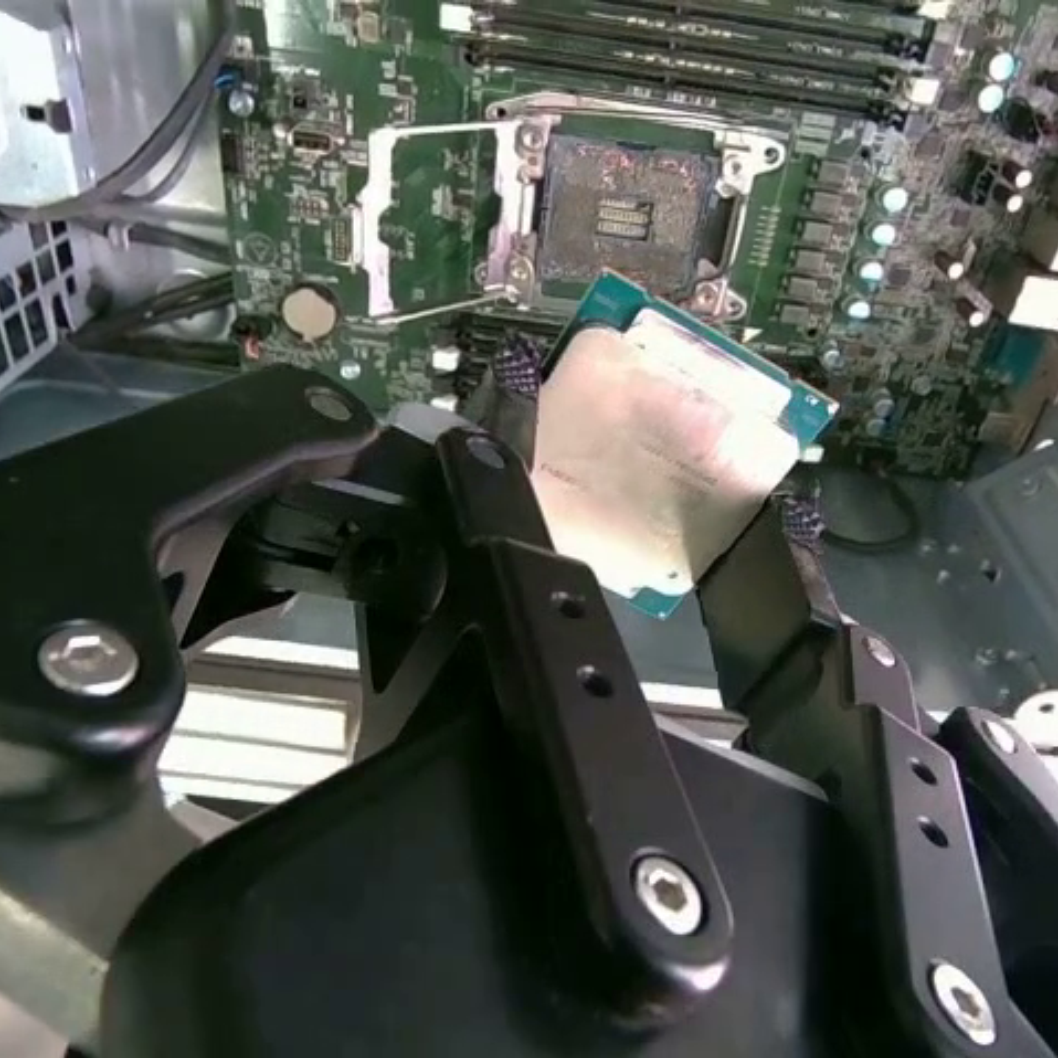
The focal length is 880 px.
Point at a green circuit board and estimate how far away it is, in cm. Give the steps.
Position in the image: (440, 166)
Edge pixels: (233, 237), (1014, 237)
Apparent span = 1014 - 233 = 781 px
True span ≈ 28.4 cm
Depth = focal length × true span / apparent span = 880 × 28.4 / 781 = 32.0 cm
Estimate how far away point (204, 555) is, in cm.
8.8
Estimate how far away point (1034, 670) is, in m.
0.25
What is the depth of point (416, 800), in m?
0.07
